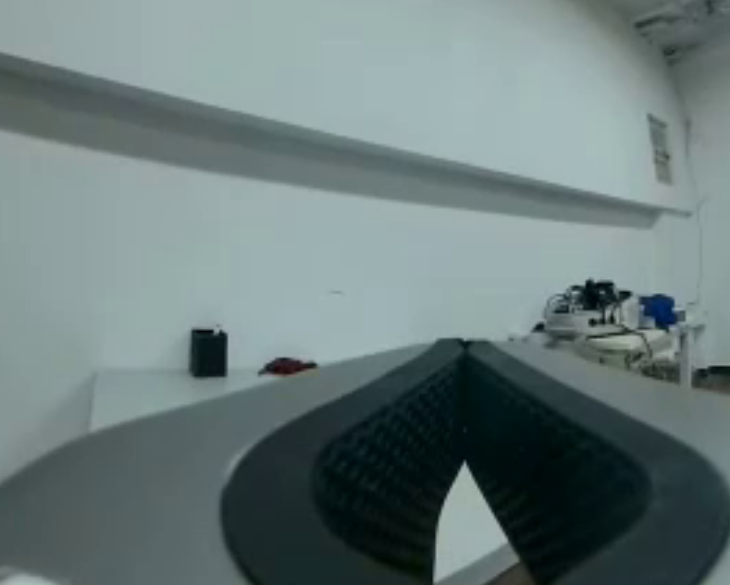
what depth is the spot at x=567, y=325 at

Around 12.4 feet.

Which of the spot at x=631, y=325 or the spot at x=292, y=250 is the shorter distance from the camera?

The spot at x=292, y=250.

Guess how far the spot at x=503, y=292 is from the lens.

Around 13.8 feet.

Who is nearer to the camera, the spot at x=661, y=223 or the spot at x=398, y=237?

The spot at x=398, y=237.

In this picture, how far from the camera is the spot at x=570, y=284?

Around 15.6 feet.

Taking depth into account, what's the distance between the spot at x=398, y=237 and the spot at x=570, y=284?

Around 8.2 feet.

